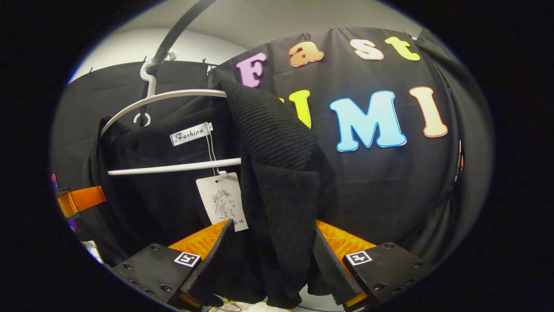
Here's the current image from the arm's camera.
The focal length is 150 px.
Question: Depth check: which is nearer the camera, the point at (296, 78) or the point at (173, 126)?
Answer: point at (173, 126)

